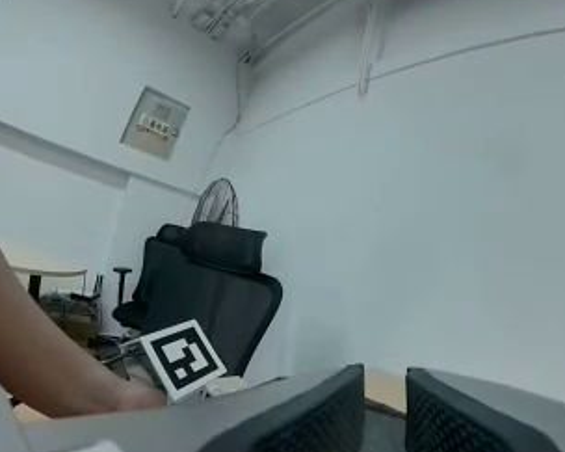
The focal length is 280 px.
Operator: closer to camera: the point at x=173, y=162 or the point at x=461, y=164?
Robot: point at x=461, y=164
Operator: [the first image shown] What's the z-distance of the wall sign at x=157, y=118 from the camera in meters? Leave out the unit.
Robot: 2.42
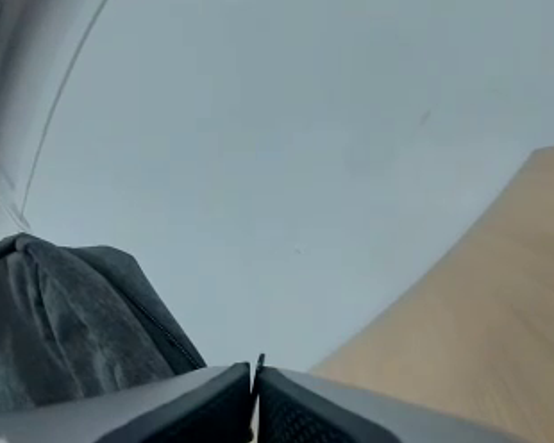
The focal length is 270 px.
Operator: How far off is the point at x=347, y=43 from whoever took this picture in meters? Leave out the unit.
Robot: 0.55
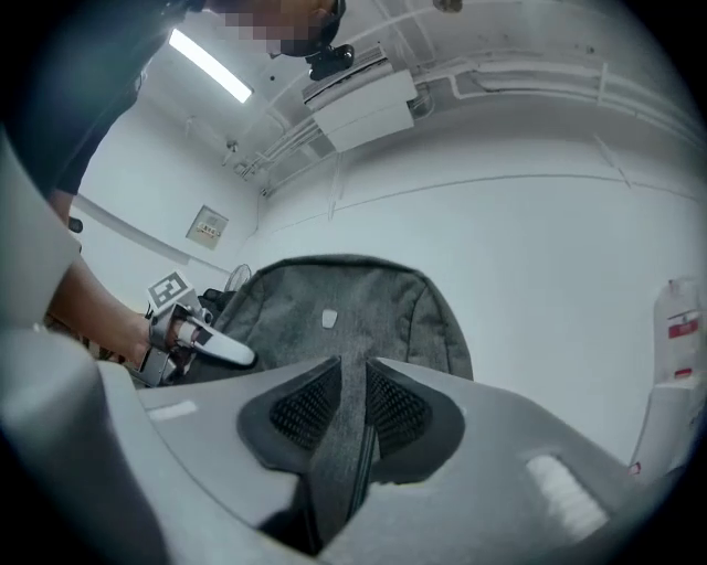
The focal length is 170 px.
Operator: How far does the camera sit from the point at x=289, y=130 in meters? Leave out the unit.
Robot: 1.49
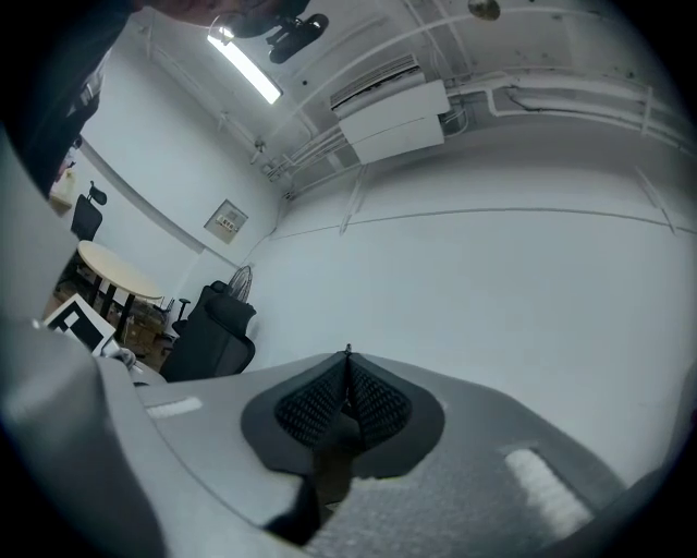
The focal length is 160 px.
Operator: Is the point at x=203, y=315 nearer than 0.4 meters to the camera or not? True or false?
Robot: False
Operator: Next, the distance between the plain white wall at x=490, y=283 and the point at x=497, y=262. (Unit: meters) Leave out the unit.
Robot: 0.11
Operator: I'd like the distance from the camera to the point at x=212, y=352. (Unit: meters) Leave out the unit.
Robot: 0.66
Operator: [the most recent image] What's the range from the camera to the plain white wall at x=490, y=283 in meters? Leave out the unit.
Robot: 0.57
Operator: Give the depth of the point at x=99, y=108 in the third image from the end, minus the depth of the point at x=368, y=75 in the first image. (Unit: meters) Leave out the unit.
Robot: -0.57
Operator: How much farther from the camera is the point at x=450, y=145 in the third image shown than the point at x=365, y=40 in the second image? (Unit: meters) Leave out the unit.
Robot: 0.48
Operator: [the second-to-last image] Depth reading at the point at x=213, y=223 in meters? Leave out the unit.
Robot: 1.89
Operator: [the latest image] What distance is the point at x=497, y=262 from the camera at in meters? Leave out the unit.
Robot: 0.58
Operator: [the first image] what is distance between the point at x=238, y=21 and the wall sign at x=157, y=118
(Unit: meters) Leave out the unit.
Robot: 1.09
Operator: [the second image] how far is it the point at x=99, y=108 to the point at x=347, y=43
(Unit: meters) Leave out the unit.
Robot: 0.78
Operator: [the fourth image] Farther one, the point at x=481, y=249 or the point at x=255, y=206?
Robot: point at x=255, y=206
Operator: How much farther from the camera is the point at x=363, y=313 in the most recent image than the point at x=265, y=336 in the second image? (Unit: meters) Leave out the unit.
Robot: 0.14
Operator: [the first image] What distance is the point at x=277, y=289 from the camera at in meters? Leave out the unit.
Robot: 0.93
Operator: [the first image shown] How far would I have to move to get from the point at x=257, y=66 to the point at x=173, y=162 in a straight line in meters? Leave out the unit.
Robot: 1.24
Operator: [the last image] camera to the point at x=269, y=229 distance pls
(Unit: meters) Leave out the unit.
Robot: 2.47
